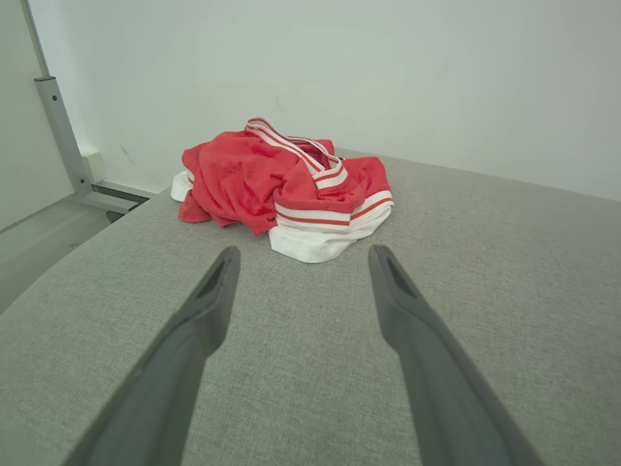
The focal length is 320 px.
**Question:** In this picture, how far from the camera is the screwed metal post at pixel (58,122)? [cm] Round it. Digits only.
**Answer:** 75

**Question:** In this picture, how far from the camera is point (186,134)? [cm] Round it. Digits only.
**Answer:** 79

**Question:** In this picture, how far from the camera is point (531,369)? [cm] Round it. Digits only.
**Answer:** 20

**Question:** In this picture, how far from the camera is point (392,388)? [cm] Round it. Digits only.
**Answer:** 19

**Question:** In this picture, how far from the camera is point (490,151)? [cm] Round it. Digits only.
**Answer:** 63

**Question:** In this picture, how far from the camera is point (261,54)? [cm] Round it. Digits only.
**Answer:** 66

